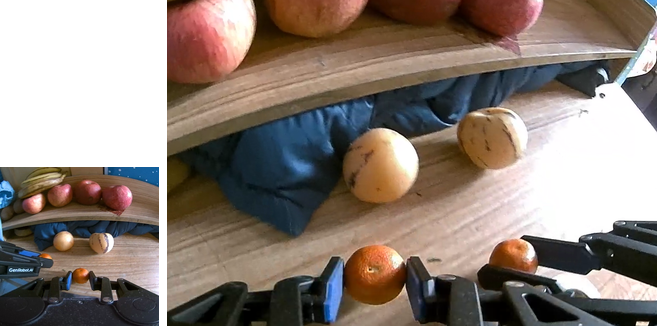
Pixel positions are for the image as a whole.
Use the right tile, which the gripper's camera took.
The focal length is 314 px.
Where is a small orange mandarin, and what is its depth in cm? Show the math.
Location: (372, 267)
Edge pixels: (375, 244), (375, 305)
Size in the image = 305 - 244 = 61 px
Real size ≈ 2.8 cm
Depth = focal length × real size / size in the image = 314 × 2.8 / 61 = 14.4 cm
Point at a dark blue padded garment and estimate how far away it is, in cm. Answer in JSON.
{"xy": [287, 167], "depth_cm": 17.6}
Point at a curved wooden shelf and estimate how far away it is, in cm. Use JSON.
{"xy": [330, 66], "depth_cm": 16.9}
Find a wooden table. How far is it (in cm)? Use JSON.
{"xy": [477, 209], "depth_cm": 21.4}
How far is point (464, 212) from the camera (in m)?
0.212
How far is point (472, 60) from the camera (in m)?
0.192
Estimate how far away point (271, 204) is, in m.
0.184
